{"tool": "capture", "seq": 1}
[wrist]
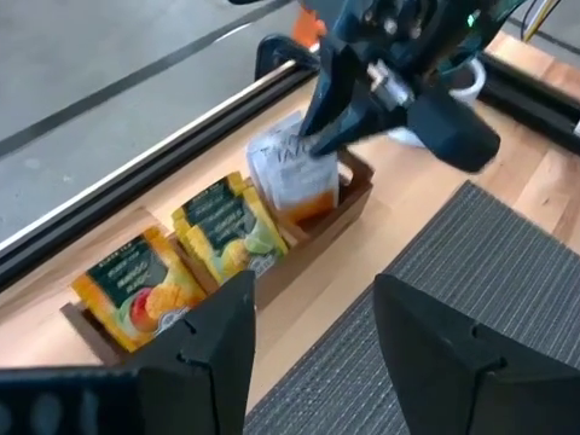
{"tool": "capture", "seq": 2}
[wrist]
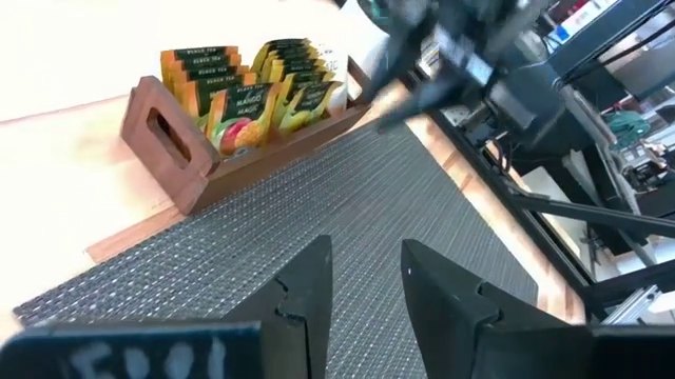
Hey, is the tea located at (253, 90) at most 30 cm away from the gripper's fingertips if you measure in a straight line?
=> Yes
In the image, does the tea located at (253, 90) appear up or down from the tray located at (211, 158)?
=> Up
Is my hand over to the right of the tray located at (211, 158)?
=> Yes
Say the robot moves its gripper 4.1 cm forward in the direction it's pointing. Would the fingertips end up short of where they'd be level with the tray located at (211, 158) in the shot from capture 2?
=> Yes
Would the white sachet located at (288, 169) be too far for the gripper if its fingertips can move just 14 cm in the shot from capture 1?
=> Yes
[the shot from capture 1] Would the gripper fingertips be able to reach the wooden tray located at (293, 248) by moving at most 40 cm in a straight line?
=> Yes
